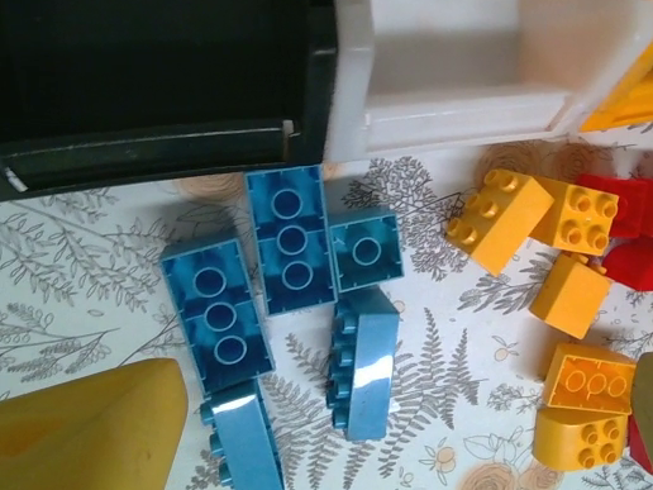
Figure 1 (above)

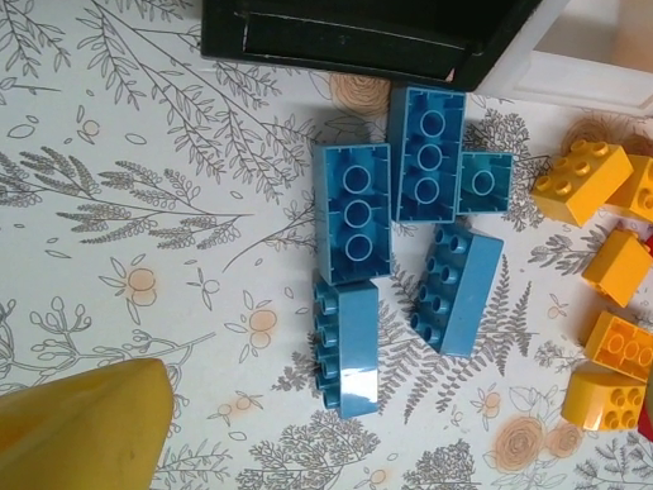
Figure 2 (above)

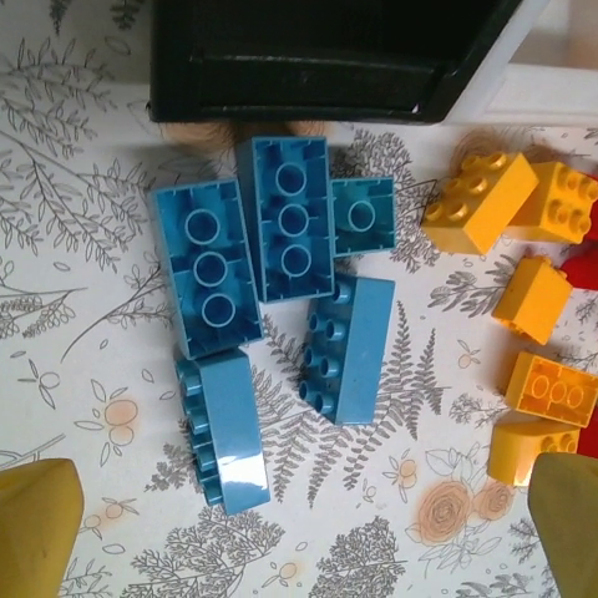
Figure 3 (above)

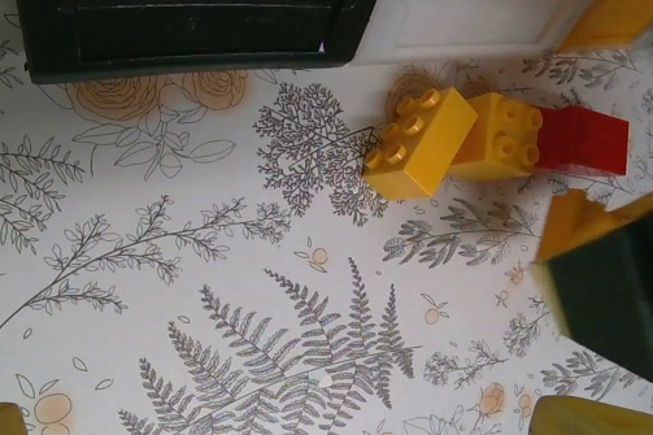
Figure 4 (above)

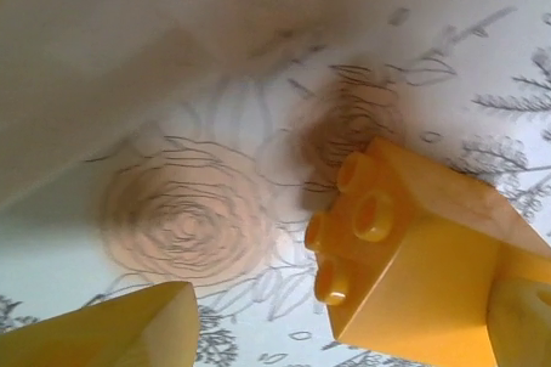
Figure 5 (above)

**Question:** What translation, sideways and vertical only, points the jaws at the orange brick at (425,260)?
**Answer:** Shift 14mm to the right and 14mm up.

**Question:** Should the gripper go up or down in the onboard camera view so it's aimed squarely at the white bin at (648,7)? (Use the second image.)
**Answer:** It has to go up to point at the white bin at (648,7).

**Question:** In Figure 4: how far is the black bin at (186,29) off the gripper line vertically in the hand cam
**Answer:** I'd say 61mm up.

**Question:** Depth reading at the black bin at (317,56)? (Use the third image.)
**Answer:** The depth is 164mm.

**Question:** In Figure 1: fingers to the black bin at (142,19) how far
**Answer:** I estimate 180mm.

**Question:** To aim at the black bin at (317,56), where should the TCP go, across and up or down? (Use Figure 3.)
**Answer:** Slide 5mm to the right and 75mm up.

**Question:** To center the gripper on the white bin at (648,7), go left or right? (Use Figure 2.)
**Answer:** Right, no doubt.

